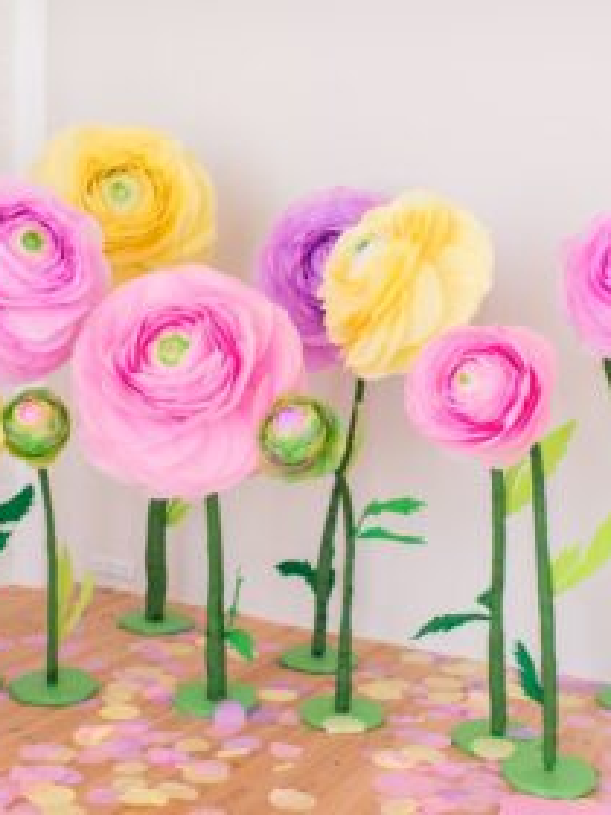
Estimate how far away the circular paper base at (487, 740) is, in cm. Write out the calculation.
Edges: (450, 738), (530, 730)
Physical size: about 21.2 cm
Size in the image = sqrt((530 - 450)^2 + (738 - 730)^2) = 80 px
Focal length: about 1190 px
Distance from the camera = focal length * physical size / size in the image = 1190 * 21.2 / 80 = 315.4 cm
